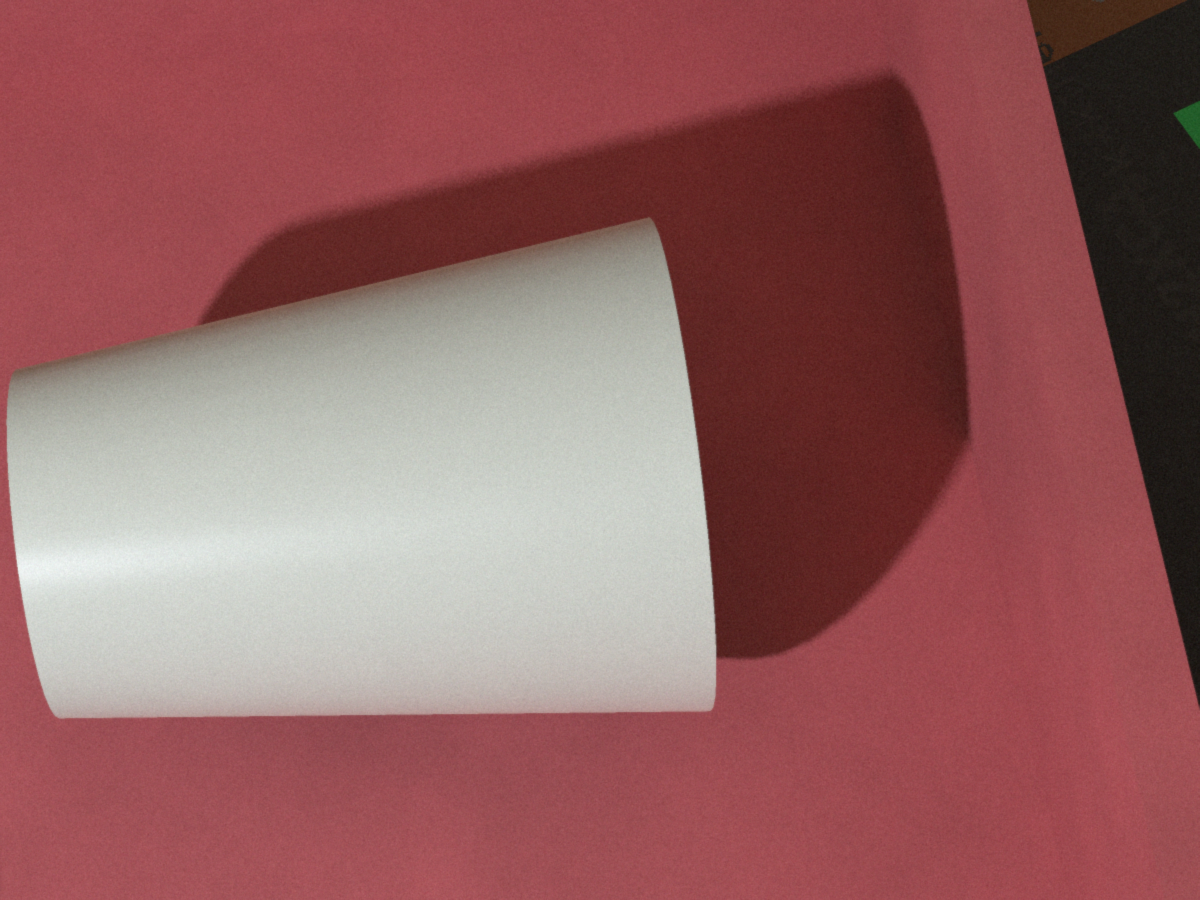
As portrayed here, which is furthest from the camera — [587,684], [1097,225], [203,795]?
[1097,225]

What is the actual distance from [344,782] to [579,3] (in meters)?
0.173

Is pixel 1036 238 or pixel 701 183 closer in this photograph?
pixel 1036 238

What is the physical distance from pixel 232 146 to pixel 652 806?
0.163 meters

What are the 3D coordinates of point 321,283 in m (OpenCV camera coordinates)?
(-0.054, -0.032, 0.591)

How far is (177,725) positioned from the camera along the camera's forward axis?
54.9 cm

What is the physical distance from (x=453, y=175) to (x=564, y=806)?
0.443 ft

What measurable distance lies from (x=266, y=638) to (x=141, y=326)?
4.52 inches

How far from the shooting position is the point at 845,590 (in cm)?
56.0

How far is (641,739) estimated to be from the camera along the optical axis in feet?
1.795

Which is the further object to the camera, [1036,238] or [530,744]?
[530,744]

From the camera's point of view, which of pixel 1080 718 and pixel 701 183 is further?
pixel 701 183

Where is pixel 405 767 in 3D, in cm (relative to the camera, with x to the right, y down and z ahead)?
(-3.5, 5.7, 54.5)

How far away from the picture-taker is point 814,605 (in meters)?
0.559

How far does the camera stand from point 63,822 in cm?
54.1

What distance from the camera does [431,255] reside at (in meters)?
0.594

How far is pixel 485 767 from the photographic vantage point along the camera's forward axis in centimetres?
54.5

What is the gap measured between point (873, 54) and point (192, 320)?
14.8 centimetres

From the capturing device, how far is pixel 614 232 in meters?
0.512

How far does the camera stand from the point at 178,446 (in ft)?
1.605

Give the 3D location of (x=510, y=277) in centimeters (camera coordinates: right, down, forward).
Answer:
(-1.5, -2.9, 50.3)

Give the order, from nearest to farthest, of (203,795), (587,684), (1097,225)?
(587,684) → (203,795) → (1097,225)

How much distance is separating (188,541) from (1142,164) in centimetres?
22.3
